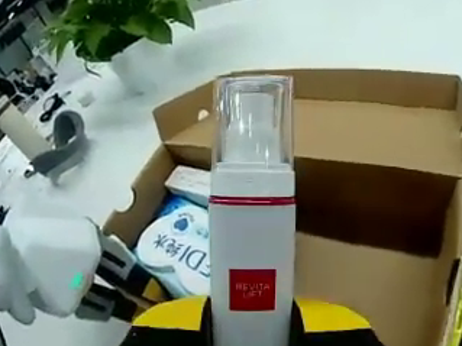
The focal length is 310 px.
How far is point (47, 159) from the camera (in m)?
0.525
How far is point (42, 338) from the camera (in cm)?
30.8
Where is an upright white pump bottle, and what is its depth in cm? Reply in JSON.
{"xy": [251, 229], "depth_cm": 9.3}
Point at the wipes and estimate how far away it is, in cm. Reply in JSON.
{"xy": [175, 243], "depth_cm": 26.2}
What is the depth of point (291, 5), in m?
0.775
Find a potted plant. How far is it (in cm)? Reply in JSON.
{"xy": [118, 5], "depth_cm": 54.2}
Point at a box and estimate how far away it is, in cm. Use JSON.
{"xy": [364, 136], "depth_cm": 25.1}
